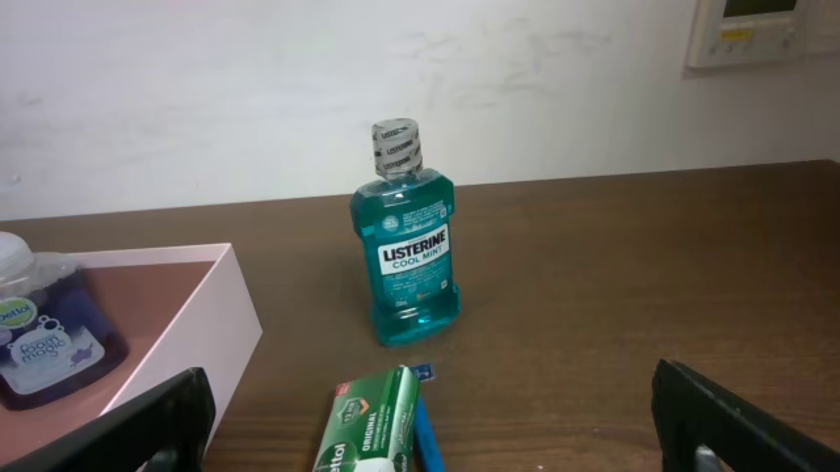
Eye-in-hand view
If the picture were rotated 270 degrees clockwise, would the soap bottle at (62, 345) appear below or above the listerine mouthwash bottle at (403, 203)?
below
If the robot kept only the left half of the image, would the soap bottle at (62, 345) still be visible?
yes
